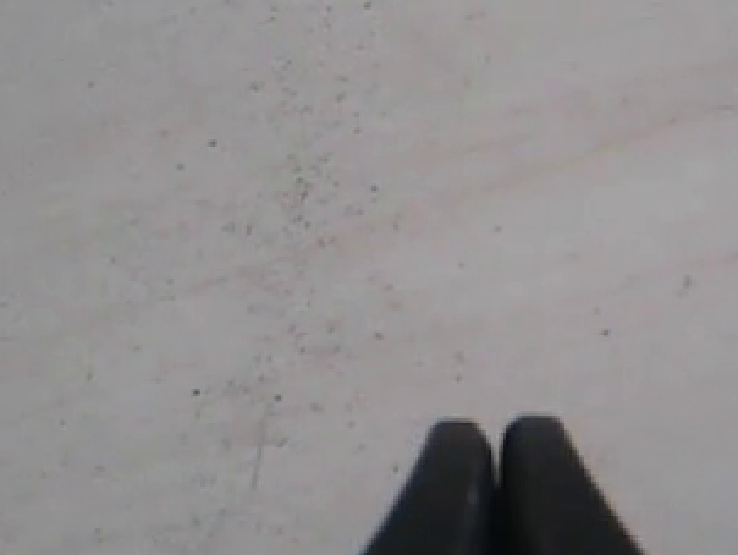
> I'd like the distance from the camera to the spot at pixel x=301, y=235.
Its depth is about 20.8 centimetres.
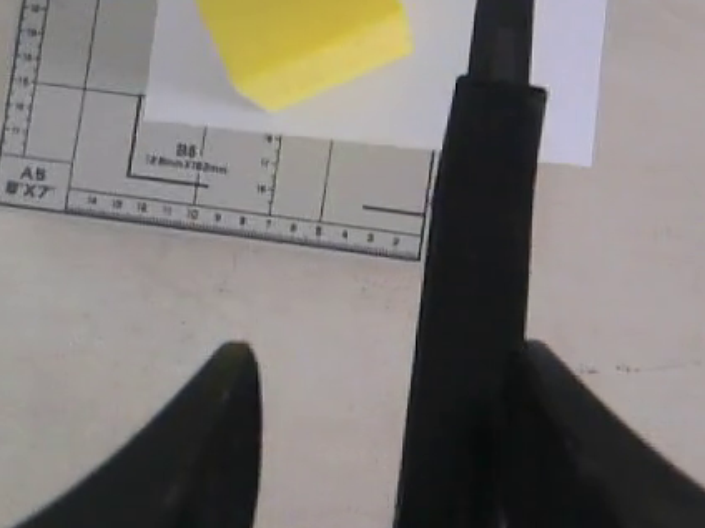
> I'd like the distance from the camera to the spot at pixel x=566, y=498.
Its depth is about 8.9 centimetres.
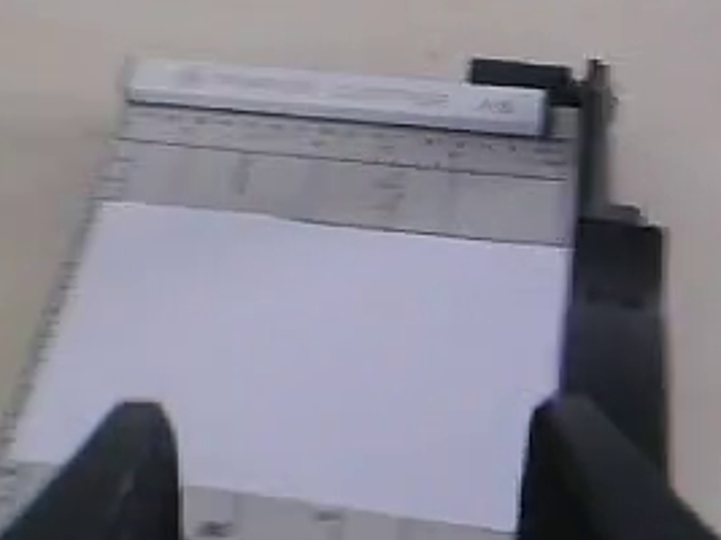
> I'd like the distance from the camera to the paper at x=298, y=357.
Its depth is about 44.2 centimetres.
